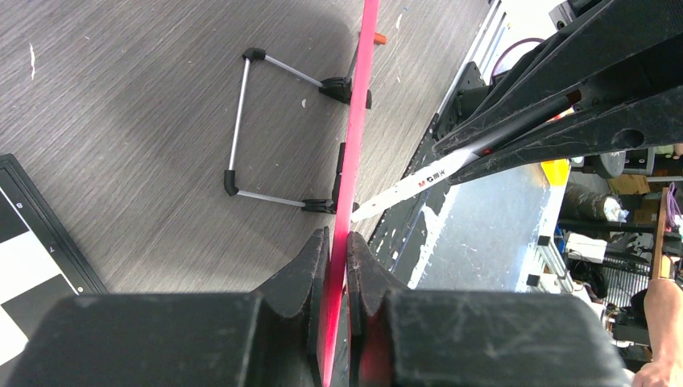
1. Work out how far the point at [67, 126] is from the camera's viewpoint. Use a full sentence.
The distance from the camera to the point at [67, 126] is 265 millimetres.
2. Estimate the real-world distance between the point at [67, 126] and the point at [551, 112]. Use a full sentence.
Measured point to point, the point at [67, 126] and the point at [551, 112] are 326 millimetres apart.
3. At what distance from the camera does the point at [672, 216] appear? Use a full sentence.
The distance between the lens and the point at [672, 216] is 2688 millimetres.
